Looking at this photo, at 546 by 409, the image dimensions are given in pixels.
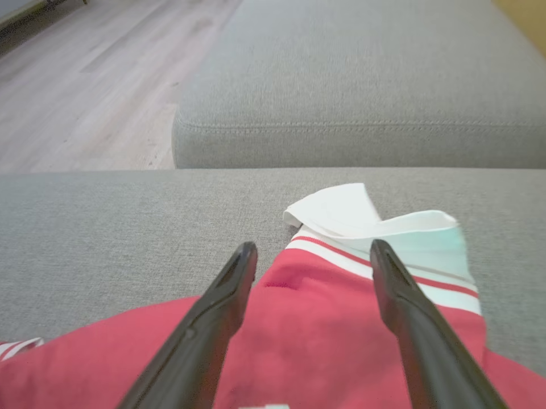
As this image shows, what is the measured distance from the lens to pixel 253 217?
0.207 meters

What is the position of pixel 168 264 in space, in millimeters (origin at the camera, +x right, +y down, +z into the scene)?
(-67, 40, 189)

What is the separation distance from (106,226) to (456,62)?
43.3 centimetres

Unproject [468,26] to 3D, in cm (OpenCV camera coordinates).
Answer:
(29.8, -27.6, 40.9)

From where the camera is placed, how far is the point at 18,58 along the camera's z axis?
1.924 metres

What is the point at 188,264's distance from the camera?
7.30 inches

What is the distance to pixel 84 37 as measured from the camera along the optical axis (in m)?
1.980

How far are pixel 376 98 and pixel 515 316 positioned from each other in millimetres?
287

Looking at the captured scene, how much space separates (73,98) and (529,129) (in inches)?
64.01

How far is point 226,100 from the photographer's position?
0.401 meters

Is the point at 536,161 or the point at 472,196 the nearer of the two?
the point at 472,196

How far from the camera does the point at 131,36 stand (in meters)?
1.820

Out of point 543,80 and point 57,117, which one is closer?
point 543,80

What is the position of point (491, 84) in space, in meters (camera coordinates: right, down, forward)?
(0.265, -0.148, 0.317)

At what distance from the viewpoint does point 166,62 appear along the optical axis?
1.460 meters

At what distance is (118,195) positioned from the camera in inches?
10.05

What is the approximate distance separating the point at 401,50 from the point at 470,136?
0.155 metres

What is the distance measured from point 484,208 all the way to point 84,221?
0.301 meters

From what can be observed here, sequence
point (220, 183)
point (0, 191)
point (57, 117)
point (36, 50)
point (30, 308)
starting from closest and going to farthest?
point (30, 308), point (220, 183), point (0, 191), point (57, 117), point (36, 50)

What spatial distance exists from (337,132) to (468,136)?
15.5cm

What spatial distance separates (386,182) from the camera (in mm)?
212

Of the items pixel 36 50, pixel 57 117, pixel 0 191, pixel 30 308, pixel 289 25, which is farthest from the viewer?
pixel 36 50

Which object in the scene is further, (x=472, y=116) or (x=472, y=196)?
(x=472, y=116)
